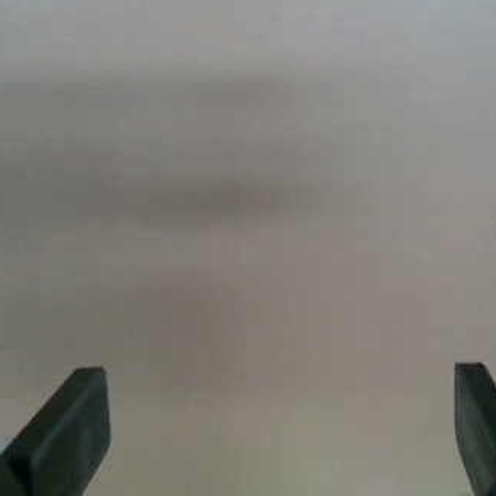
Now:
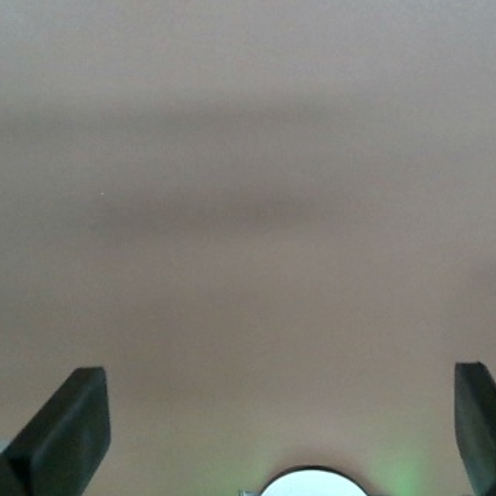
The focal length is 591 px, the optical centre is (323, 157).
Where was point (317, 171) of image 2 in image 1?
[394, 213]
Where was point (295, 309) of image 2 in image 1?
[362, 361]
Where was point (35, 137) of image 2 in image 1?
[77, 169]
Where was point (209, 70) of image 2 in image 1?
[277, 99]
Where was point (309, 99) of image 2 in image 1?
[389, 134]
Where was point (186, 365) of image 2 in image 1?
[237, 419]
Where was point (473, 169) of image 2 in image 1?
out of view
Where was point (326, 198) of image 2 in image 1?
[402, 242]
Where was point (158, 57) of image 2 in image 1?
[221, 83]
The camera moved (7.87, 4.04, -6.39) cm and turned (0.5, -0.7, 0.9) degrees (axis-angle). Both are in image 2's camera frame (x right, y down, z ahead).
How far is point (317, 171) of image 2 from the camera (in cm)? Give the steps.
Same point in image 1: (394, 213)
Lens distortion: small
Corrected for the turn = (394, 213) rotated by (-0.5, 0.7, -0.9) degrees = (402, 217)
Disparity in x = 402 - 317 = 85 px
Pixels from centre = 402 - 323 = 79 px
Depth = (focal length · move right - pixels from centre · move ahead) / disparity = (591 · 7.87 - 79 · (-6.39)) / 85 = (4651.17 - (-504.81)) / 85 = 5155.98 / 85 = 60.7 cm
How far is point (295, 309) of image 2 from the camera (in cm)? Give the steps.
Same point in image 1: (362, 361)
Lens distortion: small
Corrected for the turn = (362, 361) rotated by (-0.5, 0.7, -0.9) degrees = (373, 366)
Disparity in x = 373 - 295 = 78 px
Pixels from centre = 373 - 323 = 50 px
Depth = (focal length · move right - pixels from centre · move ahead) / disparity = (591 · 7.87 - 50 · (-6.39)) / 78 = (4651.17 - (-319.5)) / 78 = 4970.67 / 78 = 63.7 cm
